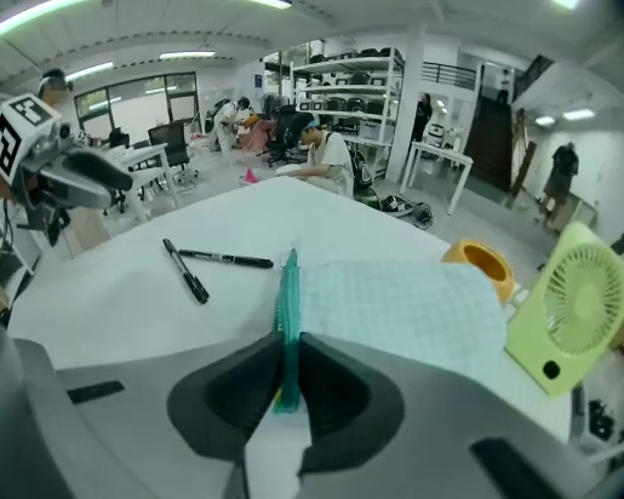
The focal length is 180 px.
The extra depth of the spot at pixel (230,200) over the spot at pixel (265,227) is 6.7 centimetres.
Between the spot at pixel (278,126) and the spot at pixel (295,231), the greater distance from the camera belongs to the spot at pixel (278,126).
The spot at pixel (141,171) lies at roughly 127.1 centimetres from the camera.
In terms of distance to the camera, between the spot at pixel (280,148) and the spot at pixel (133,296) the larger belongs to the spot at pixel (280,148).
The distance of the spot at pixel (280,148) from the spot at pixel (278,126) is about 42.4 centimetres.
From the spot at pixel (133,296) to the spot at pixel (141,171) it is 200.7 centimetres.
